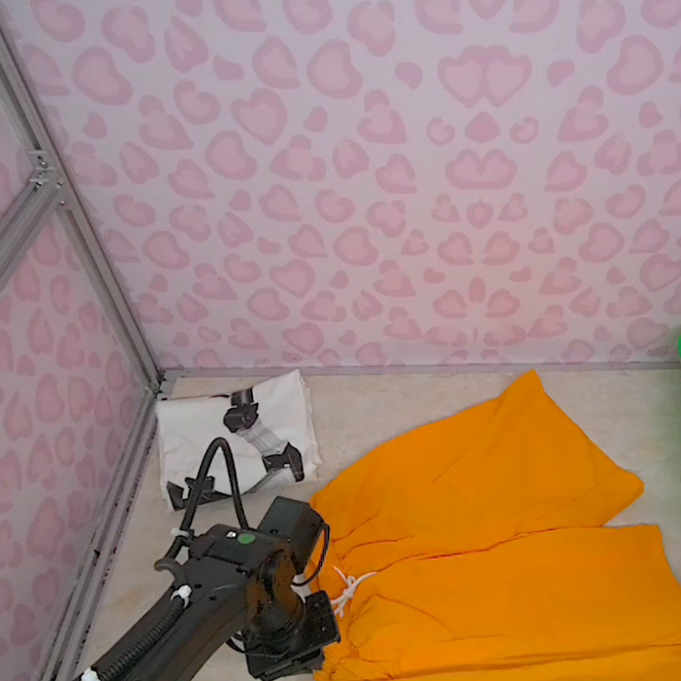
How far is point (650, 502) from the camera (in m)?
1.066
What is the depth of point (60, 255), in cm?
100.1
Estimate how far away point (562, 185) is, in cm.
100.1
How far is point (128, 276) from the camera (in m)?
1.112
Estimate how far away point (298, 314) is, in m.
1.177
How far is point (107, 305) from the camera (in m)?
1.114
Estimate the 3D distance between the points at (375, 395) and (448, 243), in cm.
29.5
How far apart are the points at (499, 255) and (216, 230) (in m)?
0.443
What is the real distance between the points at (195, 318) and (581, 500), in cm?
72.3
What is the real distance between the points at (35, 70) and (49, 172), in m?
0.124
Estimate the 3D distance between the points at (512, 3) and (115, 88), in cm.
52.2
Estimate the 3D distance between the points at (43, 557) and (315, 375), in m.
0.513
